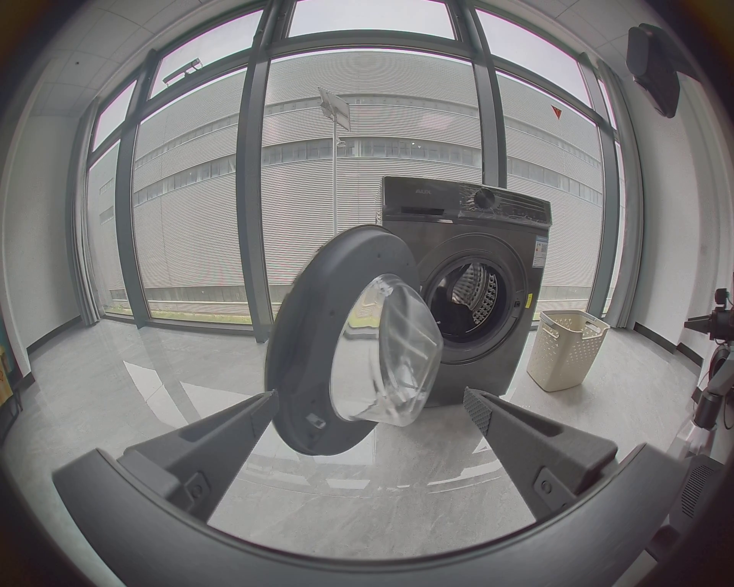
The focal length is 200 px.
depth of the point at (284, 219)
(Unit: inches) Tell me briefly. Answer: Roughly 43.7 inches from the viewpoint.
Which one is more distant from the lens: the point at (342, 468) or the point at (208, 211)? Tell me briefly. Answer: That would be the point at (208, 211).
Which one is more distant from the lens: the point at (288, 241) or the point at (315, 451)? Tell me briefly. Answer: The farther one is the point at (288, 241).
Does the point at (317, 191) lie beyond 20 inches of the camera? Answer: Yes
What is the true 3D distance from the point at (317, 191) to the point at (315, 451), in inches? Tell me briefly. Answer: Straight line: 46.6 inches.
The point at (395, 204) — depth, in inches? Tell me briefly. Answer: It's roughly 18.9 inches from the lens.
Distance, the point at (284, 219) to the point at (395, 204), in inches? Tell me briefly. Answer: Roughly 34.4 inches.
